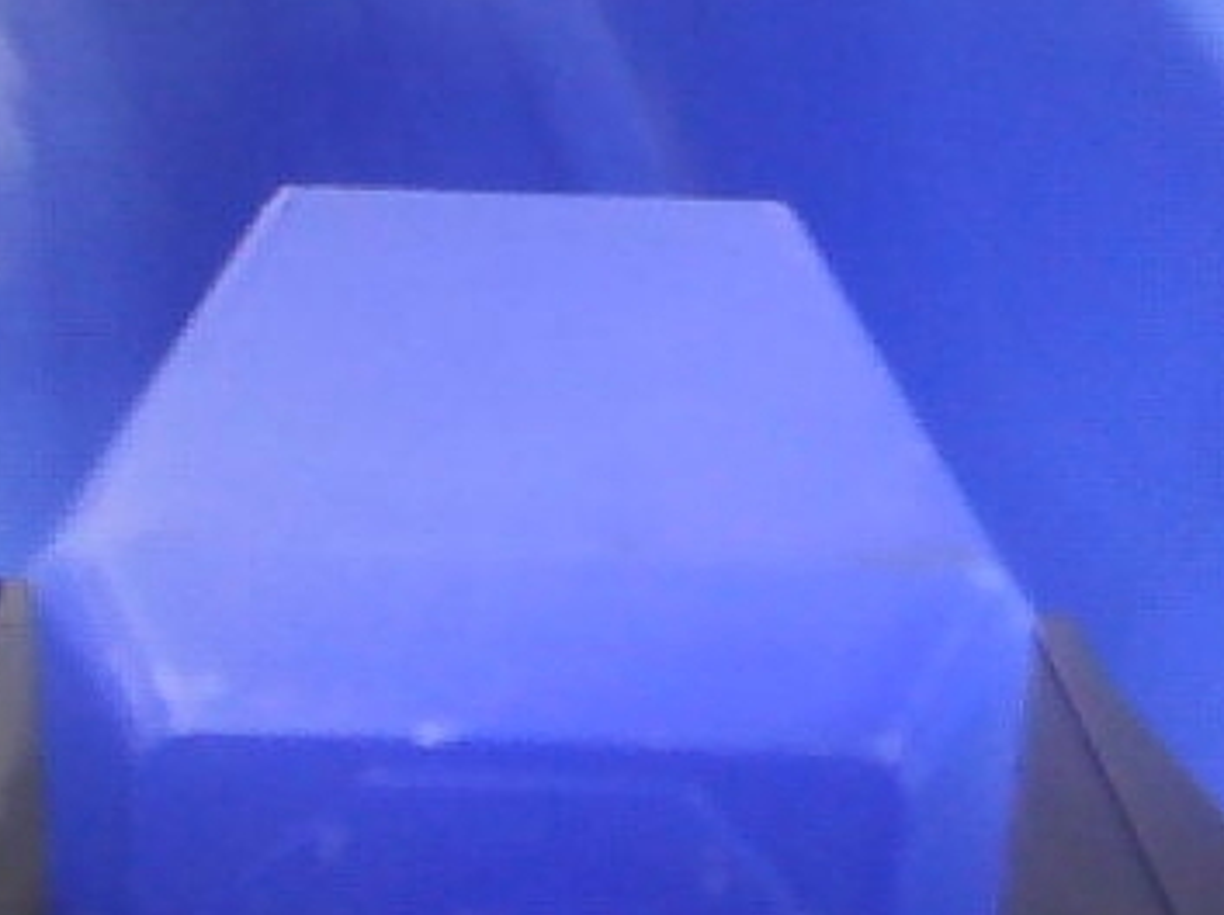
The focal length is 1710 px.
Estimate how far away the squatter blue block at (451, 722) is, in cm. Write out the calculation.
Physical size: about 4.3 cm
Opposite edges: (50, 722), (1014, 722)
Size in pixels = 1014 - 50 = 964 px
Depth = focal length * physical size / size in pixels = 1710 * 4.3 / 964 = 7.6 cm
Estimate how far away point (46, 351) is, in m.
0.38
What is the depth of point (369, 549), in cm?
8.1
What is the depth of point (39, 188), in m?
0.41
